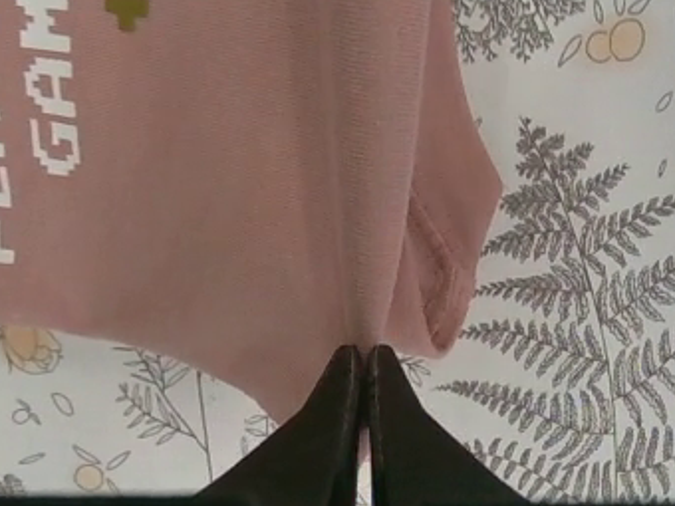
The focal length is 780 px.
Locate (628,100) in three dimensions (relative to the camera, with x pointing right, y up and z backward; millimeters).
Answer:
(81, 42, -213)

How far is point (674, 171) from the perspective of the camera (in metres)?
0.217

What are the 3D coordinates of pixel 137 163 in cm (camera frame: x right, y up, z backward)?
(-4.8, 2.2, -19.2)

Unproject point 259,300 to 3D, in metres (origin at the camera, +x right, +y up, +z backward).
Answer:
(-0.019, -0.012, -0.194)

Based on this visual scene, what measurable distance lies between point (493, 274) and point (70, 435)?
139mm

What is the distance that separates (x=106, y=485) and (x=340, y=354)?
144mm

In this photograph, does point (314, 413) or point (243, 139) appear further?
point (243, 139)

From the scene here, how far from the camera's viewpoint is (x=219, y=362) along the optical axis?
0.209 meters

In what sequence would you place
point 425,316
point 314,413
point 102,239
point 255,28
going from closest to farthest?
point 314,413, point 255,28, point 102,239, point 425,316

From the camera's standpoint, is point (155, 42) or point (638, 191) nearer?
point (155, 42)

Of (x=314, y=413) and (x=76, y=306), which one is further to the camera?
(x=76, y=306)

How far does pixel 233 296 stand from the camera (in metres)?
0.197

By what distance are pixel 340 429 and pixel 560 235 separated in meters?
0.141

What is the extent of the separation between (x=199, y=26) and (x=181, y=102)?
18 millimetres

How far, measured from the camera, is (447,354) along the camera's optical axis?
232mm

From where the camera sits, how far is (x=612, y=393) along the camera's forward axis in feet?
0.766

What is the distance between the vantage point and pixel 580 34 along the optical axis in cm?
21.0

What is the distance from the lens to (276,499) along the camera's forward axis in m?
0.078

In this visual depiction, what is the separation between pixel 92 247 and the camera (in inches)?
8.00

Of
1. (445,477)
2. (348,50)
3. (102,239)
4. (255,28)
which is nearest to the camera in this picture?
(445,477)

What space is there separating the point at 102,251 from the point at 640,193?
0.487 feet

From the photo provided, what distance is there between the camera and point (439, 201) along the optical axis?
0.711ft

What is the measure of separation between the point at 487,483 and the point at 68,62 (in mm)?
145
